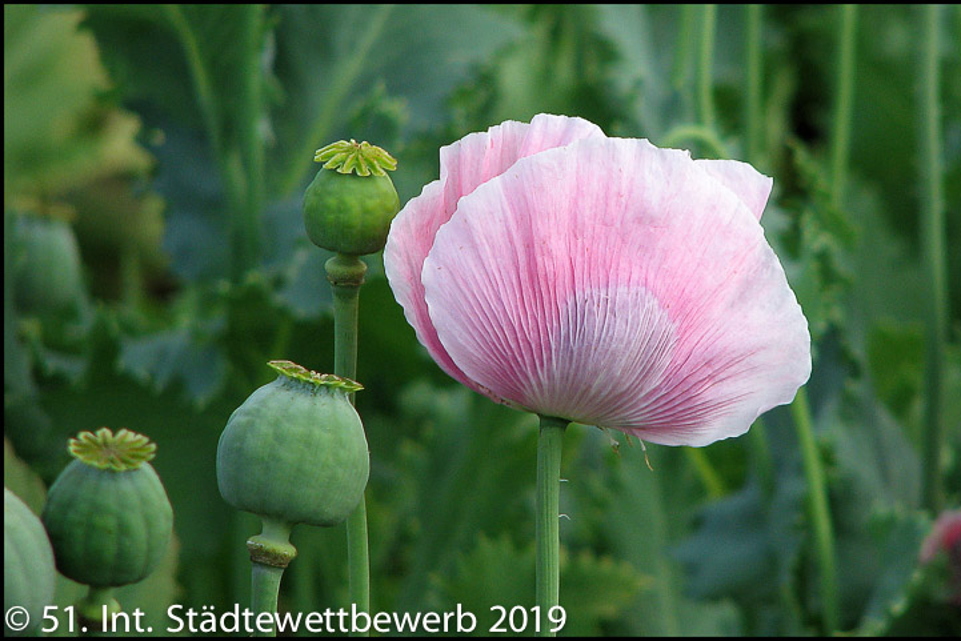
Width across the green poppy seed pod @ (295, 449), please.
3.6 cm
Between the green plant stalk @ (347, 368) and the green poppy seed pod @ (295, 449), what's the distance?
4.4 cm
